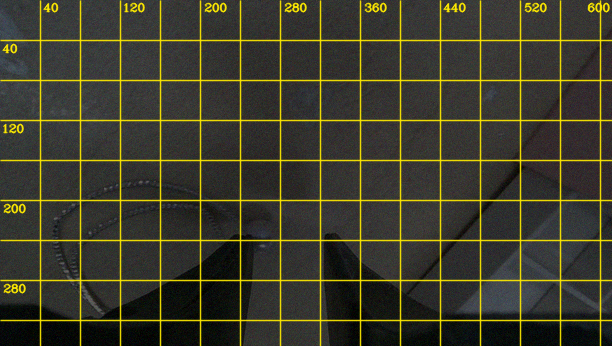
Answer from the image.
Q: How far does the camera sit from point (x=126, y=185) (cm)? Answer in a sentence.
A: It's 14.4cm away.
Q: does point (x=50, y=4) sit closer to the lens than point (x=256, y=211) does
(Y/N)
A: Y
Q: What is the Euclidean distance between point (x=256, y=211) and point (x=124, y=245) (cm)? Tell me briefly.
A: About 5.7cm apart.
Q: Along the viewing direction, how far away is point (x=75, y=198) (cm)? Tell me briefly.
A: 14.1cm, roughly.
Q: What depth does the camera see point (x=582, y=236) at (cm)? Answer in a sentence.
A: The depth is 20.8cm.
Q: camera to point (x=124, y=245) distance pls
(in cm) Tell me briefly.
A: Estimated at 15.3cm.
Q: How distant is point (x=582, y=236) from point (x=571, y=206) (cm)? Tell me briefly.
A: 2.6cm
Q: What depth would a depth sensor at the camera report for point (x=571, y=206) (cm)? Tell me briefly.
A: Somewhere near 19.7cm.
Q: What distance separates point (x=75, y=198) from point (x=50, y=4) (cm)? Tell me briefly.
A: About 6.9cm apart.
